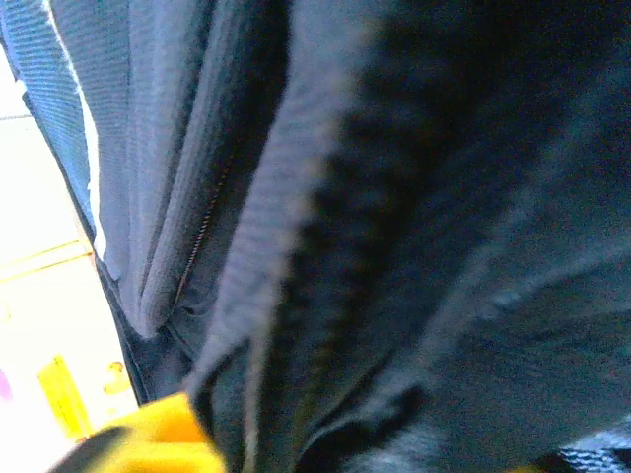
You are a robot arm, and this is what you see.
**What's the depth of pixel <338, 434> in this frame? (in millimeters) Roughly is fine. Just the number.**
66

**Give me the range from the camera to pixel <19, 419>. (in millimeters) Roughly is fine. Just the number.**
358

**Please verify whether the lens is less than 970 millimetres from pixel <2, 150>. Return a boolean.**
true

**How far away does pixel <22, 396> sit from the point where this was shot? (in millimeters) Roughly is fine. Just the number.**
364

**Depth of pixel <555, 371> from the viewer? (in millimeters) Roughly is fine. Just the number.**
60

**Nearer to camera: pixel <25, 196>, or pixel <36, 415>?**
pixel <36, 415>

